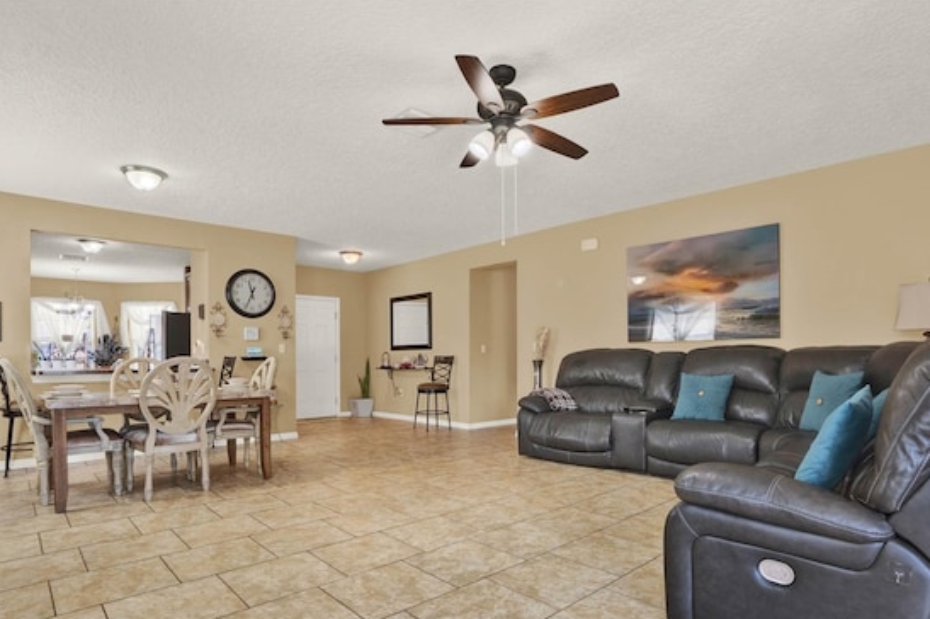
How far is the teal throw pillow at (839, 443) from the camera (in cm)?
177.5
